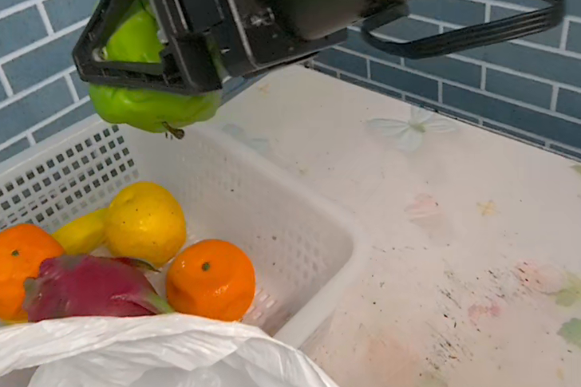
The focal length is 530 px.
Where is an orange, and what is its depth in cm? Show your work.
Location: (209, 282)
Edge pixels: (168, 269), (254, 287)
Size in the image = √((254 - 168)² + (287 - 269)²) = 88 px
Physical size ≈ 7.5 cm
Depth = focal length × physical size / size in the image = 530 × 7.5 / 88 = 45.2 cm
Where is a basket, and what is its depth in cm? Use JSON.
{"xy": [247, 202], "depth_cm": 50.0}
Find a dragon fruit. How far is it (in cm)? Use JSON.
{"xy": [81, 285], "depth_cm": 41.0}
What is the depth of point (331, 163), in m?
0.648
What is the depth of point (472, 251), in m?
0.525
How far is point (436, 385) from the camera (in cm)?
42.3
